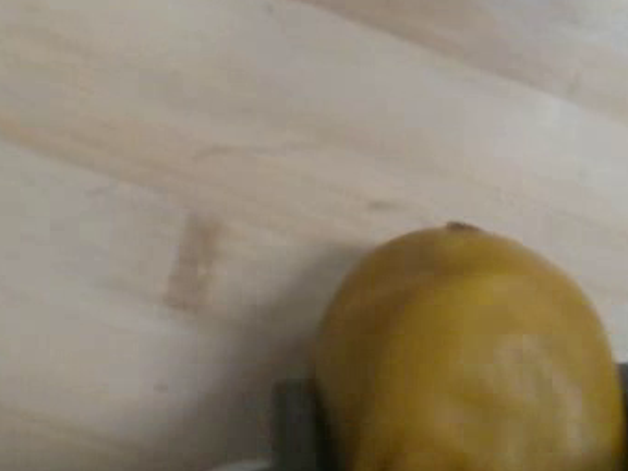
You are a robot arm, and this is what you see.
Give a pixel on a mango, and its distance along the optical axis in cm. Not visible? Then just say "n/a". (x=477, y=412), 16.2 cm
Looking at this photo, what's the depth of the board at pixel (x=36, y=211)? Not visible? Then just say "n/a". 21.3 cm
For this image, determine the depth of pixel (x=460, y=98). 23.6 cm
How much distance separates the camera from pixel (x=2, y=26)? 21.5 cm
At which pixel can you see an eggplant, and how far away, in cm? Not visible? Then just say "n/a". n/a
